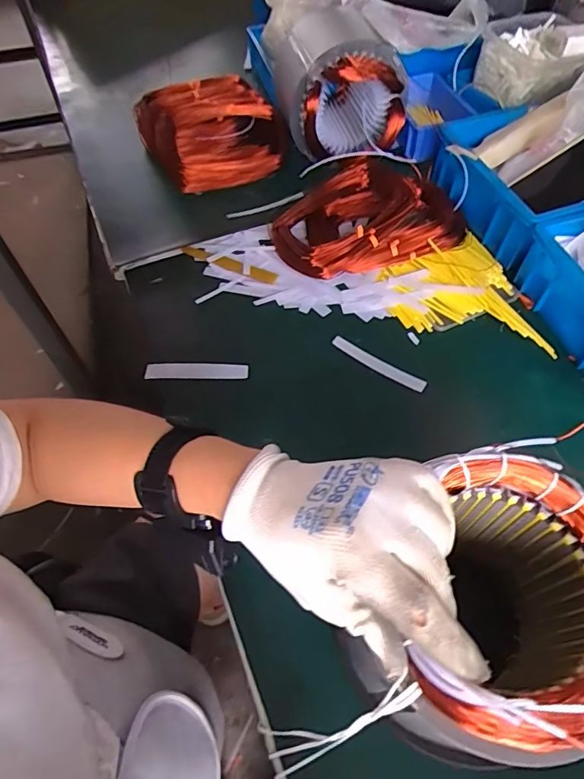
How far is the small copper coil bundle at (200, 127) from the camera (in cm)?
66.9
